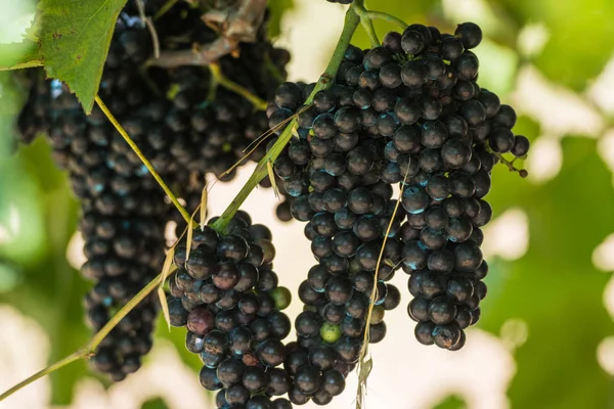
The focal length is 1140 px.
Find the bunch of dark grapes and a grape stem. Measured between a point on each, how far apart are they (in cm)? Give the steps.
Bunch of dark grapes: at (379, 151), depth ≈ 58.6 cm
Grape stem: at (142, 158), depth ≈ 61.1 cm
Offset in the image plane ≈ 12.5 cm
Depth offset = 61.1 - 58.6 = 2.5 cm
Total distance = √(offset in the image plane² + depth offset²) = √(12.5² + 2.5²) = 12.7 cm
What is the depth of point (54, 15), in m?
0.606
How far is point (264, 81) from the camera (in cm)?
77.2
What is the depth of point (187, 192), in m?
0.775
